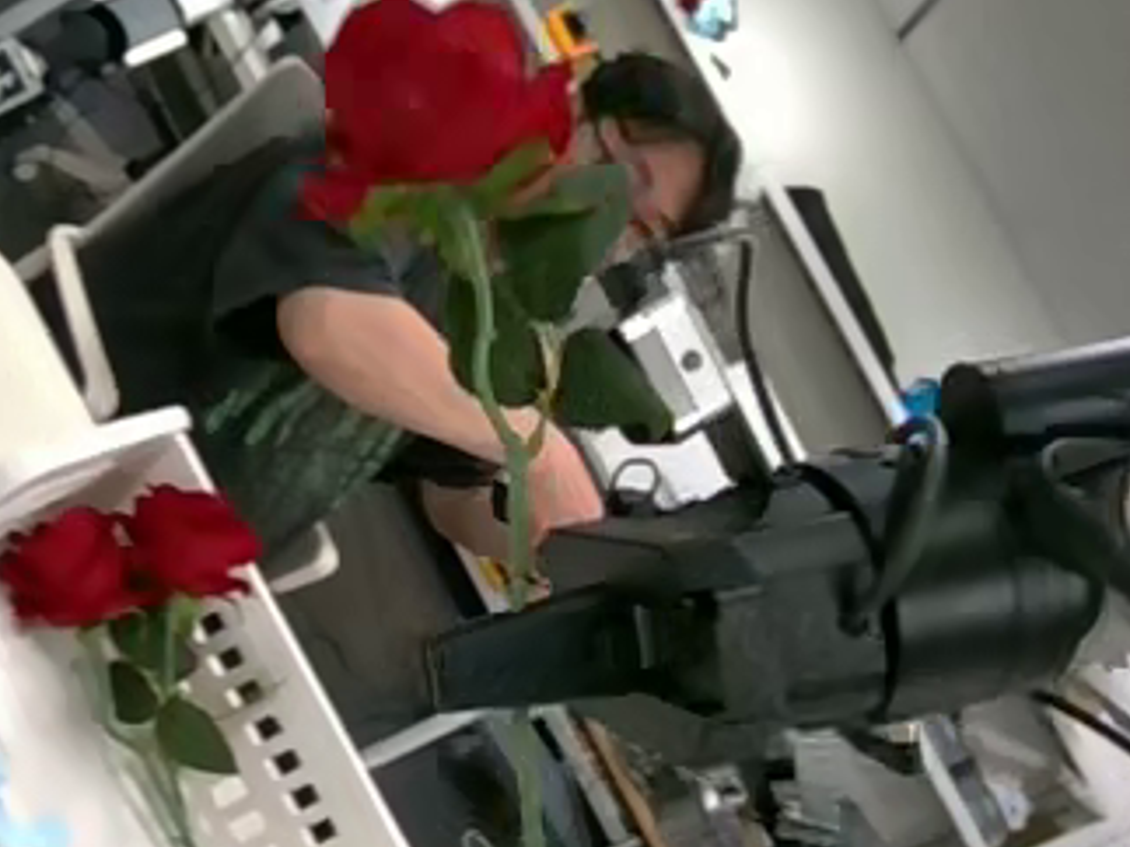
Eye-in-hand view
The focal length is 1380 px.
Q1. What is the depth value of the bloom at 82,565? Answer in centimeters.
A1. 76.5 centimeters

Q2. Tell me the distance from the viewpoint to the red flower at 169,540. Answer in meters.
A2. 0.785 meters

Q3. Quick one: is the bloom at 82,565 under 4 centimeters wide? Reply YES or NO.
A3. NO

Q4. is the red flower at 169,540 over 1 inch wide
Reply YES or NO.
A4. YES

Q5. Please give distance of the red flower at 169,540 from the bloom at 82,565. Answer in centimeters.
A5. 5.1 centimeters

